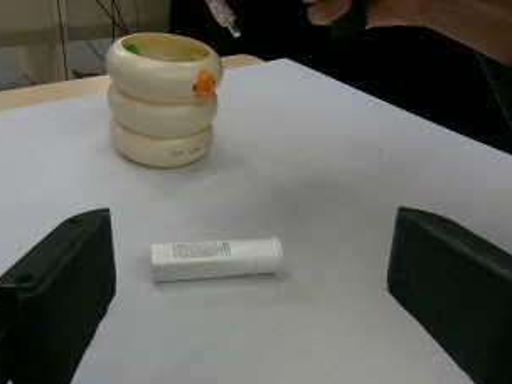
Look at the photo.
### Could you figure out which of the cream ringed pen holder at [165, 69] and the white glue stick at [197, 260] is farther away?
The cream ringed pen holder

